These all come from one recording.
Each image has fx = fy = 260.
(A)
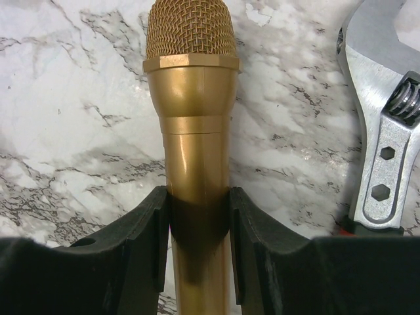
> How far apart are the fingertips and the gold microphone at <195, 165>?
Distance is 3.1 centimeters.
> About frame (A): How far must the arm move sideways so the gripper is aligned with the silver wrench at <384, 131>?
9.4 centimeters right.
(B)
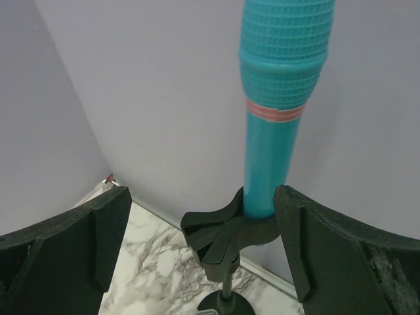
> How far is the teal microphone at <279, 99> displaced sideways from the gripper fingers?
Should be 4.2 centimeters right.
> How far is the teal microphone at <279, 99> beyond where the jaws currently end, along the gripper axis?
Roughly 3.0 centimeters ahead of the tips.
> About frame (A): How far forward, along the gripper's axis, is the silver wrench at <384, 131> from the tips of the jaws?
The silver wrench at <384, 131>: 1.2 centimeters.
